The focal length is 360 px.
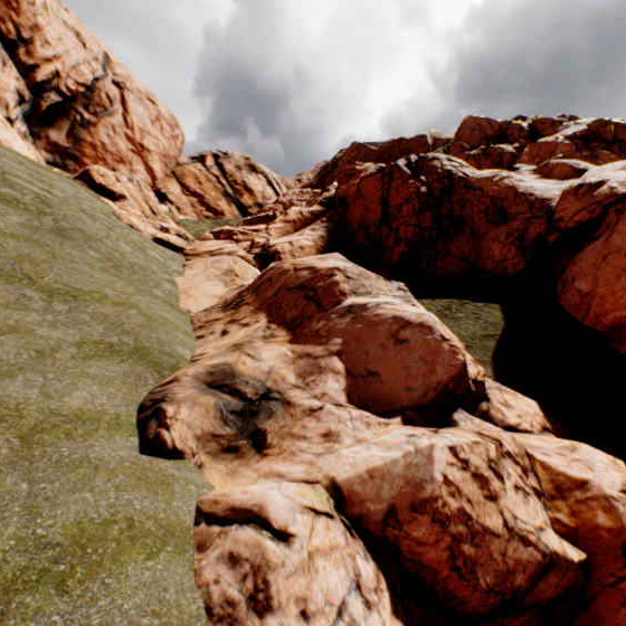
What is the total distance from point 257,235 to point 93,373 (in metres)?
25.7

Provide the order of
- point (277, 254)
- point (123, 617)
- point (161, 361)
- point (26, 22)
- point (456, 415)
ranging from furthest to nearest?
point (26, 22)
point (277, 254)
point (161, 361)
point (456, 415)
point (123, 617)

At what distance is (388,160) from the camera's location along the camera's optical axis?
69.9 metres

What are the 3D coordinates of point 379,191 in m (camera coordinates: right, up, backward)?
(6.28, 11.53, -33.59)

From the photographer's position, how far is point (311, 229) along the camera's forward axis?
33.2 metres

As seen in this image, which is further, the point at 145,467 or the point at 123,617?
the point at 145,467

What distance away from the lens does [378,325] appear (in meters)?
12.1

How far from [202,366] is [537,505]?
1045 centimetres

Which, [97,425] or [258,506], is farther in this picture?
[97,425]

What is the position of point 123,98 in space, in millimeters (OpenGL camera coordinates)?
(-22590, 25575, -41806)

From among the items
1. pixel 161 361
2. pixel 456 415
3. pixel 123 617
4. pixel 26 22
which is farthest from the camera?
pixel 26 22

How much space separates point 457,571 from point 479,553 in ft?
1.98

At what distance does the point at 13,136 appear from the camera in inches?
1110

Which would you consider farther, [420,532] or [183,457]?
[183,457]

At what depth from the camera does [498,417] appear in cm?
1395

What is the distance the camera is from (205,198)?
5011 centimetres

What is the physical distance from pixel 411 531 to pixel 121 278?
48.4 feet

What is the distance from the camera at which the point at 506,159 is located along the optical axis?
176 feet

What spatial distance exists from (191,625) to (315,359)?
24.3ft

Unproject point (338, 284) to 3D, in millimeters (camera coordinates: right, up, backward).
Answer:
(999, 1163, -14254)

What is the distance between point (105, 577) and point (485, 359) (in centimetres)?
1881

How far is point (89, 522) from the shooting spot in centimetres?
627

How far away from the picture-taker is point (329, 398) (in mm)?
10755
